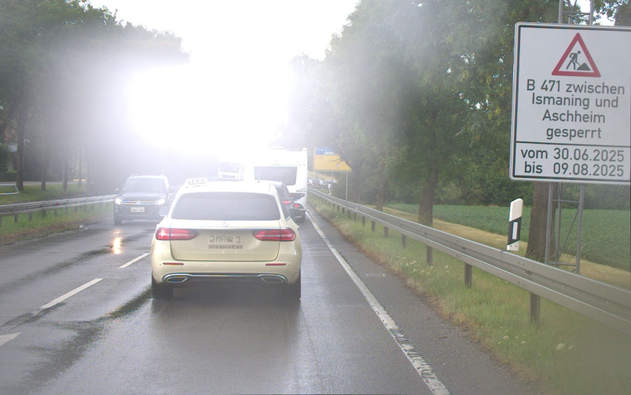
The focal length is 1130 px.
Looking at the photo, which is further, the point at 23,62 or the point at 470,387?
the point at 23,62

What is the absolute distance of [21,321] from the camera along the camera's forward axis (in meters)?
11.9

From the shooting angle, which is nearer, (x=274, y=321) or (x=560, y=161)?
(x=274, y=321)

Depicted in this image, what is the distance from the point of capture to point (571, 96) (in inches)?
703

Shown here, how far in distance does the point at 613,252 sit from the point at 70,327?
3286 cm

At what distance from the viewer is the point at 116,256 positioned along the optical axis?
854 inches

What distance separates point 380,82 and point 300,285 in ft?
91.4

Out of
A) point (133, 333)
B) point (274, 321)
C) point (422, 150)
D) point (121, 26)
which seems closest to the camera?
point (133, 333)

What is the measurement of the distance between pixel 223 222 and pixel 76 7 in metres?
54.1

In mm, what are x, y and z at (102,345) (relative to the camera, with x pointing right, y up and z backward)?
(-1913, -1369, -10203)

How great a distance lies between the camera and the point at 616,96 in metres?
17.8

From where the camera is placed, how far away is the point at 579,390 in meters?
7.63

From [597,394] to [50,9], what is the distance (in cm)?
5683

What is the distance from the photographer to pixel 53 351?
973 centimetres

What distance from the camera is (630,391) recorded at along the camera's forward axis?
7.58 m

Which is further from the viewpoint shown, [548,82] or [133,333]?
[548,82]

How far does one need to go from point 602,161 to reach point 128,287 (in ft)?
25.3

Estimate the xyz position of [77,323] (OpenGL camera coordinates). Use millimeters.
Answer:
(-2403, -1311, -11484)

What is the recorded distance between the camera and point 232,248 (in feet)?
42.3

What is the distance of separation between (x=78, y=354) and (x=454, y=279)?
7.50 m

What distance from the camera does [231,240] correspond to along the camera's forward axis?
12.9 meters

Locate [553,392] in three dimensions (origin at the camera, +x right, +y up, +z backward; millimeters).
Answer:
(1681, -1381, -7883)

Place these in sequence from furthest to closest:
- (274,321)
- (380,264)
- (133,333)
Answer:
(380,264) > (274,321) > (133,333)
